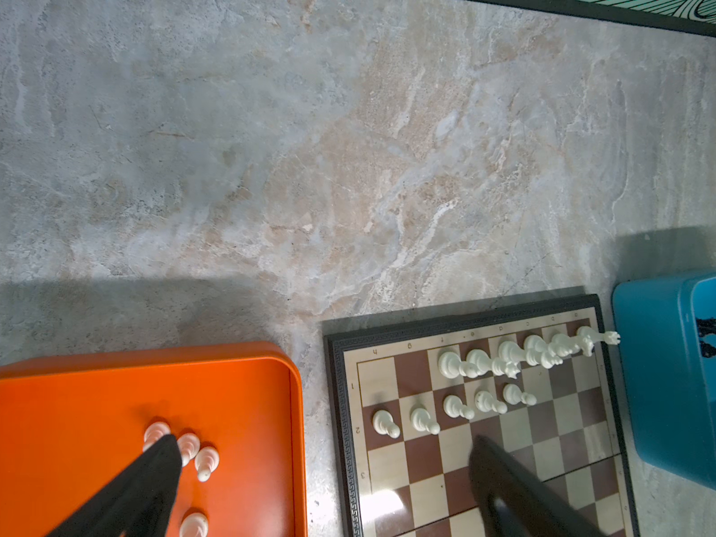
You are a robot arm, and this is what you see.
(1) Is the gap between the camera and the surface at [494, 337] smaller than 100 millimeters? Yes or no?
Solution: no
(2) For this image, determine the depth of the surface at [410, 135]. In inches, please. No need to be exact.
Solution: 12 inches
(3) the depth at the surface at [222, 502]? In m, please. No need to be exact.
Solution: 0.20 meters
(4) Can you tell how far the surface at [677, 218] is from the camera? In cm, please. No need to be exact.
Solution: 42 centimeters
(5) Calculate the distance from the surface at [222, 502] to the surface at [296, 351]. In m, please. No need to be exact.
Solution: 0.11 meters
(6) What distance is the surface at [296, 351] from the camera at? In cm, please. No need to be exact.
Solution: 23 centimeters
